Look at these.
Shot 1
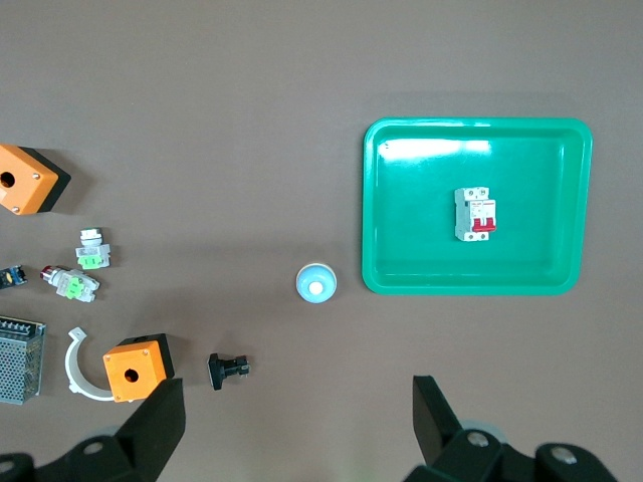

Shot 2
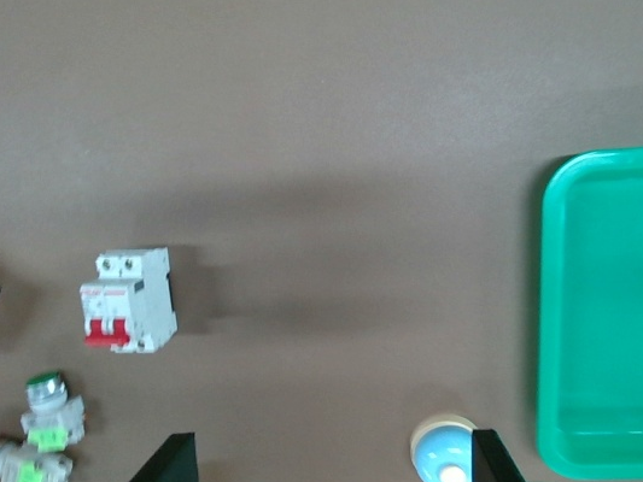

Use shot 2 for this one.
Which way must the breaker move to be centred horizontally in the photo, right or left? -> right
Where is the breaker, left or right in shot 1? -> right
